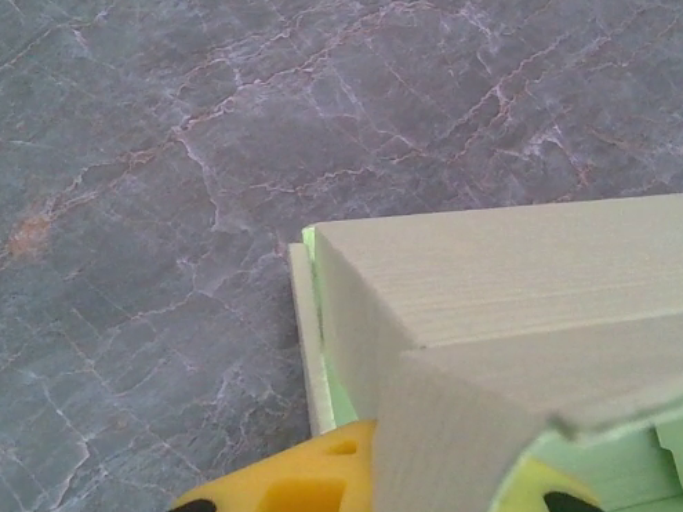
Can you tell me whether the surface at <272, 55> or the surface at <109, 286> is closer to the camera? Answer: The surface at <109, 286>.
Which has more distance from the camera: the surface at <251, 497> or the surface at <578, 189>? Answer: The surface at <578, 189>.
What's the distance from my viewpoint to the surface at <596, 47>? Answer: 260mm.
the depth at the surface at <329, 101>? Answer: 225mm.
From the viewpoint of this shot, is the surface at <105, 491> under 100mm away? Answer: No.
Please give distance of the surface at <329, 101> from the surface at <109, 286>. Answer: 111mm.
